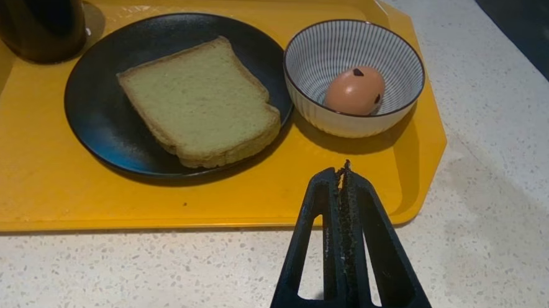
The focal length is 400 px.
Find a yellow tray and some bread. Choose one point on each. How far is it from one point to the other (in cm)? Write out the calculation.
Yellow tray: pixel (7, 176), depth ≈ 32.5 cm
Bread: pixel (197, 95), depth ≈ 33.2 cm
Difference in the image plane ≈ 16.9 cm
Depth difference = 33.2 − 32.5 = 0.7 cm
Total distance = √(difference in the image plane² + depth difference²) = √(16.9² + 0.7²) = 16.9 cm
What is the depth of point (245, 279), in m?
0.301
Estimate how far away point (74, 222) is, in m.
0.302
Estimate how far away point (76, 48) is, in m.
0.389
